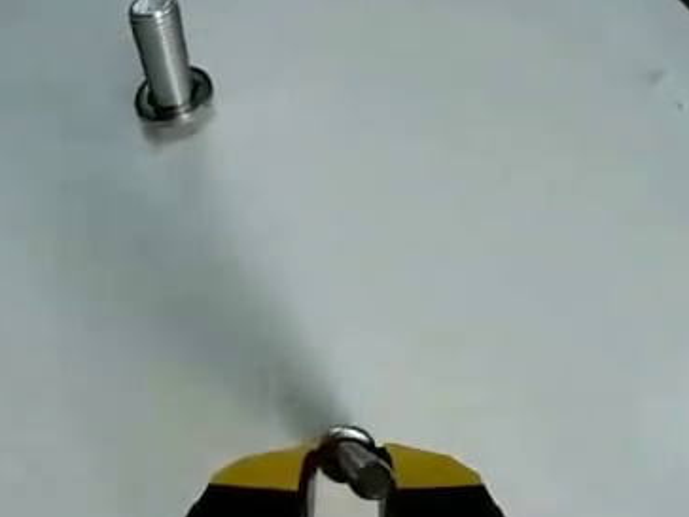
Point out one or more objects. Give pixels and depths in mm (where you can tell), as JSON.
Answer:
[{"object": "small metal washer", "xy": [351, 461]}, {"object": "white table", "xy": [489, 158], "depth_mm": 196}, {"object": "short threaded metal stud", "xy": [161, 59], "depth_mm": 132}]

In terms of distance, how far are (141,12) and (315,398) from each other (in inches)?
6.19

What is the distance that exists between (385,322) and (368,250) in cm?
3.1

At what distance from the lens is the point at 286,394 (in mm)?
139

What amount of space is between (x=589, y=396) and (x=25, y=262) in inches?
10.55

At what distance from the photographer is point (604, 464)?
147mm

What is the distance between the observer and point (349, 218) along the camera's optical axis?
6.66 inches

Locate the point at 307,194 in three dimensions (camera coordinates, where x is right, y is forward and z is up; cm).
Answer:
(-1.6, 17.0, 2.8)

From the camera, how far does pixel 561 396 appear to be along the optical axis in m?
0.16

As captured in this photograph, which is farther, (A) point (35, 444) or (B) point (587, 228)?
(B) point (587, 228)

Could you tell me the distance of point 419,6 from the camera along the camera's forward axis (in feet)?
0.80

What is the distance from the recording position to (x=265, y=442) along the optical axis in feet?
0.43

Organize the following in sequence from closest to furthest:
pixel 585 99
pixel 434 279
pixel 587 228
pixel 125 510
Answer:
pixel 125 510
pixel 434 279
pixel 587 228
pixel 585 99

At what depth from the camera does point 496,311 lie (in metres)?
0.17

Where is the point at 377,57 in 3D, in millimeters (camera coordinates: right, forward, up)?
(20, 211, 116)

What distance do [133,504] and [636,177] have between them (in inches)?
13.25

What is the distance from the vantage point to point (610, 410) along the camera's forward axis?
0.16 meters

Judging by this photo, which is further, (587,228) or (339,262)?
(587,228)
